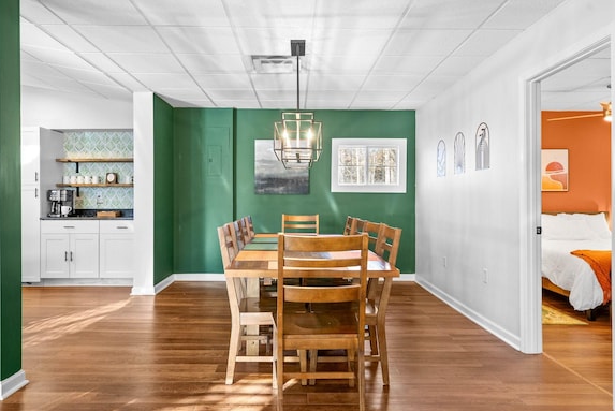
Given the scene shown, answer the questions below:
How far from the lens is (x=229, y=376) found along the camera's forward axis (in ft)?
9.25

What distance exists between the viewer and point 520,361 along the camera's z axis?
10.7ft

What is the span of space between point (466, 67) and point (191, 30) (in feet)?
8.43

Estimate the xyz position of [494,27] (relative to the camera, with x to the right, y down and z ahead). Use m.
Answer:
(1.38, -1.32, 3.34)

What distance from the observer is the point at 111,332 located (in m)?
3.87

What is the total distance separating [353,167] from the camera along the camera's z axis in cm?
640

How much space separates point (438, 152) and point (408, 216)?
1.27 m

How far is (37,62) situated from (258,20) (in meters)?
2.46

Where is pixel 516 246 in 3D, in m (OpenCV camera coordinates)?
(1.64, 0.32, 3.54)

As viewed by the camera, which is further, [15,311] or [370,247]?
[370,247]

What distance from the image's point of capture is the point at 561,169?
653cm

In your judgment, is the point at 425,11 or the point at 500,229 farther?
the point at 500,229

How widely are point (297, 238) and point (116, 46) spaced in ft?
8.55

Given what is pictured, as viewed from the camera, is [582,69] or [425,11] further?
[582,69]

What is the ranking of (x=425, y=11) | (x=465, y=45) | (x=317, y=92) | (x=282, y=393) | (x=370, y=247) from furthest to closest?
(x=370, y=247) > (x=317, y=92) > (x=465, y=45) > (x=425, y=11) > (x=282, y=393)

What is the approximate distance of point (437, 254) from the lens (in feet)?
18.0

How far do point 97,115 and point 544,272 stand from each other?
19.2ft

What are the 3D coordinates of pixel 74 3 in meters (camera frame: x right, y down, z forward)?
(-1.53, -1.32, 2.90)

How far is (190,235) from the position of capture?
6286 millimetres

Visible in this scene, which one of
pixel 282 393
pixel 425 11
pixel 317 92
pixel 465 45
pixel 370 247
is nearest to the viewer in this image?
pixel 282 393

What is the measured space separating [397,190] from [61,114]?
468 cm

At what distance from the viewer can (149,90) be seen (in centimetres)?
529

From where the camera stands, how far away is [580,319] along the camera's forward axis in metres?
4.39
